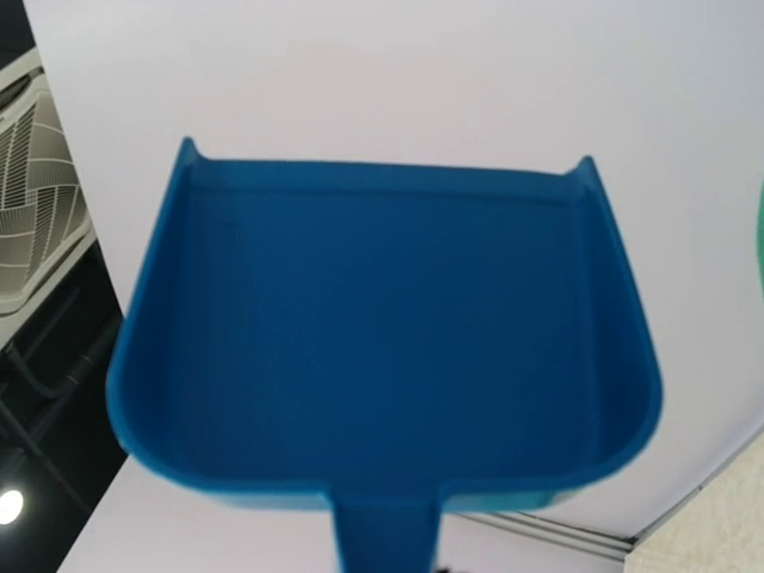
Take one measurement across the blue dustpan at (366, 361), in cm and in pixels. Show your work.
Real size ~ 11.5 cm
Endpoints: (116, 350), (658, 374)
Apparent size = sqrt((658 - 116)**2 + (374 - 350)**2) = 543 px
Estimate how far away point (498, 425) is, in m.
0.144
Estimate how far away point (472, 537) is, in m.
1.038
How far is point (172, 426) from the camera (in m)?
0.143
